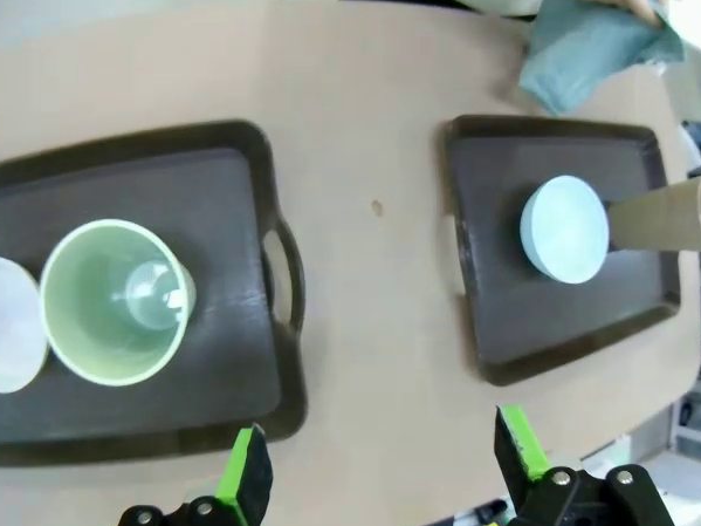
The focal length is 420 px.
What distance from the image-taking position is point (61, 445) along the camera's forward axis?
304mm

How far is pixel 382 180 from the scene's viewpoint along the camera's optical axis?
44.1 cm

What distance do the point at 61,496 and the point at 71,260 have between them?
0.886 feet

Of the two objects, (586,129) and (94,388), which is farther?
(586,129)

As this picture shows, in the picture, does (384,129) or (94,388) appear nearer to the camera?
(94,388)

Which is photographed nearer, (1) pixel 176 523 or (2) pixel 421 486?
(1) pixel 176 523

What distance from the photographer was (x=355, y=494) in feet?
1.376

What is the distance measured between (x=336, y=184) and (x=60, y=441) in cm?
37.3

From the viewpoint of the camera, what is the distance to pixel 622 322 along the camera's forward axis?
555 mm

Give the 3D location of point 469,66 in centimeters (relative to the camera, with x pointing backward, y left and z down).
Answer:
(-49.7, -15.4, -25.6)

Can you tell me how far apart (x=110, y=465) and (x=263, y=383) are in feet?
0.575

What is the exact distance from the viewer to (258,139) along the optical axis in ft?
1.244

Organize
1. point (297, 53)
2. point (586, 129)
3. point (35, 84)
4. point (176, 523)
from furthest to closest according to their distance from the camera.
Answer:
point (586, 129), point (297, 53), point (35, 84), point (176, 523)

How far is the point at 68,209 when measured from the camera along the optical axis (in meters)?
0.321

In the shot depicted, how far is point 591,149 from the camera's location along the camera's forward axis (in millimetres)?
546

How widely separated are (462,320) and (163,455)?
348 millimetres

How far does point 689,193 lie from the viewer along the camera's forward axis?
36.9 centimetres

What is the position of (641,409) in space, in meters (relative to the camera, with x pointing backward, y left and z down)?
(-0.590, -0.511, 0.254)

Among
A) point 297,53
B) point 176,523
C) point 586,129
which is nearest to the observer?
point 176,523

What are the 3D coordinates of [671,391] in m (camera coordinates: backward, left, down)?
(-0.616, -0.609, 0.242)

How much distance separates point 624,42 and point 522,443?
40.4 cm

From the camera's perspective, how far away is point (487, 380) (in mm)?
464

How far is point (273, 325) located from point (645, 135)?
654 mm
